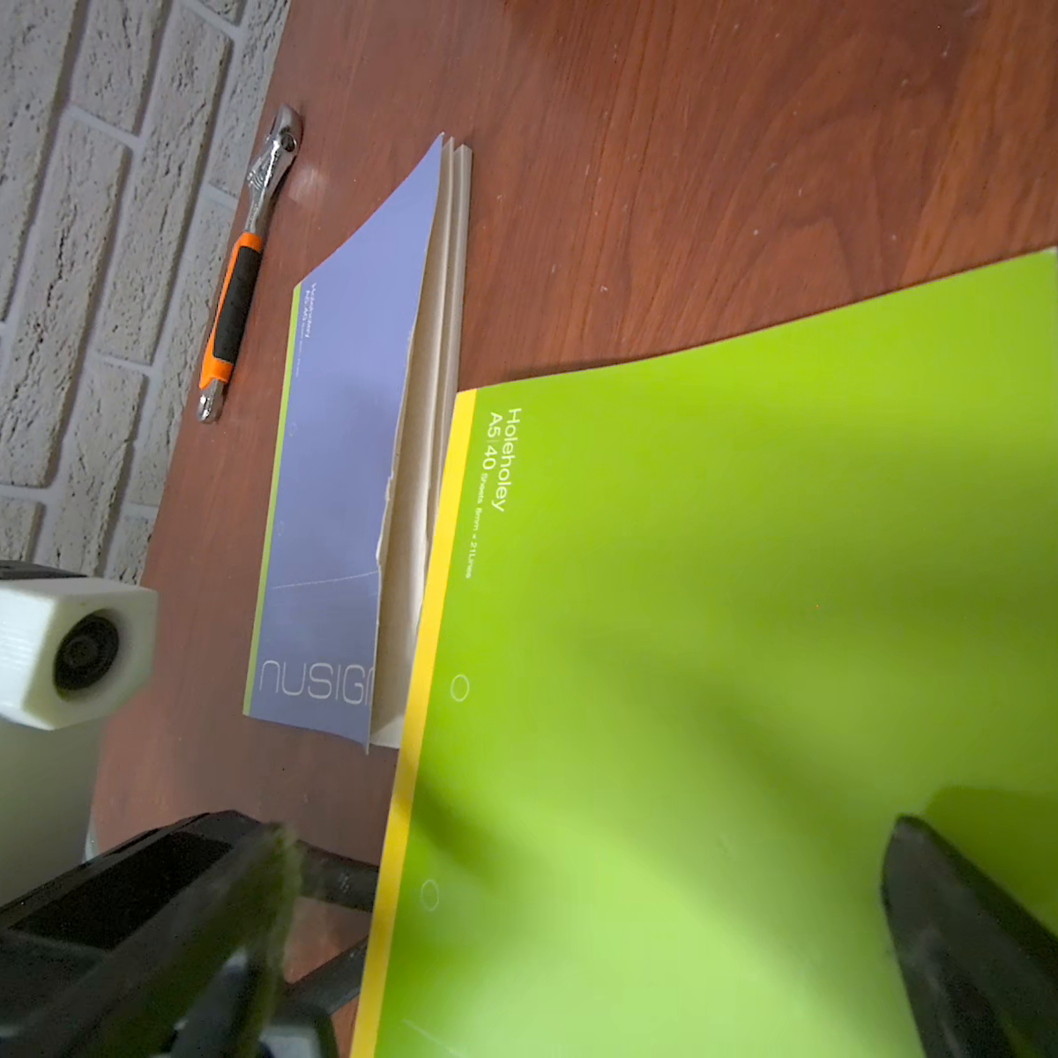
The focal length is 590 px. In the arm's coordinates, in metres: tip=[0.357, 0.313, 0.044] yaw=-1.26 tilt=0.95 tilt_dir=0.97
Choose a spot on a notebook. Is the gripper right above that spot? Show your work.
Notebook: at (748, 644)
Spot straight below the gripper: (711, 819)
Error right in the image ≈ 0.010 m
Error up in the image ≈ 0.032 m
Image right, in the arm's axes = (cos(yaw), sin(yaw)) = (cos(-1.26), sin(-1.26)) = (0.306, -0.952)
Image up, in the arm's axes = (-sin(yaw), cos(yaw)) = (0.952, 0.306)
Move = error right * image right + error up * image up = 0.010 * (0.306, -0.952) + 0.032 * (0.952, 0.306) = (0.034, 0.000) m
Goal = tip + move = (0.357, 0.313) + (0.034, 0.000) = (0.391, 0.313) m
Length of the move = sqrt(0.034^2 + 0.000^2) = 0.034 m
Lined up (within 0.02 m)? 0.034 >= 0.02, so no
